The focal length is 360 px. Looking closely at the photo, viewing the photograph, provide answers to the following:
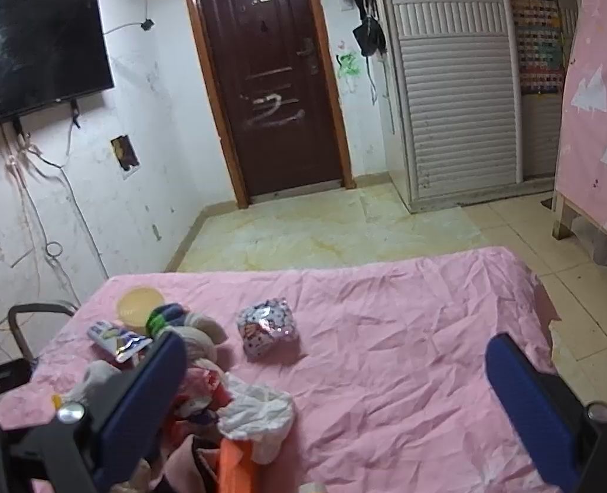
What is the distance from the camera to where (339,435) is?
0.238 m

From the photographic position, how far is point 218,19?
7.095ft

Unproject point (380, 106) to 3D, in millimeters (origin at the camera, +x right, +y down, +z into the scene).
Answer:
(496, -922, 2230)

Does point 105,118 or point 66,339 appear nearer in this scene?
point 66,339

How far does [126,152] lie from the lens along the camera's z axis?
1771 millimetres

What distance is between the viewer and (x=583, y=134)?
117.2cm

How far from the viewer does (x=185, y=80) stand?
7.655ft

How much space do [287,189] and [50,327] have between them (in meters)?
2.044

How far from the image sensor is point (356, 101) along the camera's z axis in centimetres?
239.6

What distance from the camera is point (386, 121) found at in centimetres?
220.0

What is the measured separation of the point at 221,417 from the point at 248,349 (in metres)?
0.103

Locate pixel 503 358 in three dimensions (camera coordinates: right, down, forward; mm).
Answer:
(60, 35, 94)

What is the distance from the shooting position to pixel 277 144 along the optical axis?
8.577 feet

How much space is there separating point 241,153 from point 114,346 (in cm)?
246.0

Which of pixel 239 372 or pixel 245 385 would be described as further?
pixel 239 372

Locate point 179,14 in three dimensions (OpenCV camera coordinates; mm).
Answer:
(-922, -1626, 2090)

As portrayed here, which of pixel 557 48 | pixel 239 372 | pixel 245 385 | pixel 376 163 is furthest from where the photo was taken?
pixel 376 163

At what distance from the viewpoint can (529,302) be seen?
30.1 cm

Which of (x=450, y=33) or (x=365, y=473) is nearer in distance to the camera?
(x=365, y=473)

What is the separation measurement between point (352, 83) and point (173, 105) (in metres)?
1.309

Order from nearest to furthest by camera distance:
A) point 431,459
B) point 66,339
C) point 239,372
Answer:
1. point 431,459
2. point 239,372
3. point 66,339

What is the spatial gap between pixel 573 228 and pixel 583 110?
0.616 m

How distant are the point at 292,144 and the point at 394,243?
1.172 m
